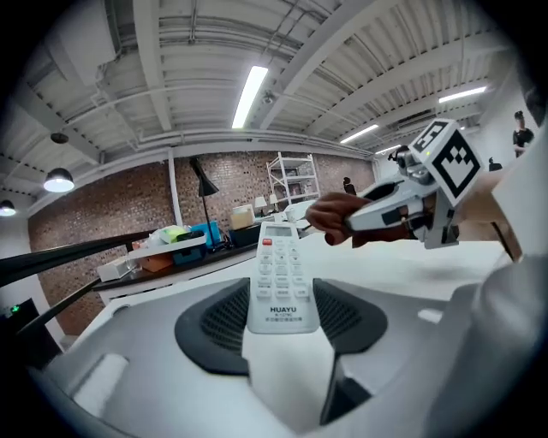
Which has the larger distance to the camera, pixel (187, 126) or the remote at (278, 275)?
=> pixel (187, 126)
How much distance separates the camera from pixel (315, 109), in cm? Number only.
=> 248.3
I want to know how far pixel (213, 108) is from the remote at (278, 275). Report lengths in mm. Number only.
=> 2980
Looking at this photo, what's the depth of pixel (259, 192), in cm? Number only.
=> 302.1
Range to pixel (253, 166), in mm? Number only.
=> 2976
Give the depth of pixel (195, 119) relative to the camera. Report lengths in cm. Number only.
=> 197.6
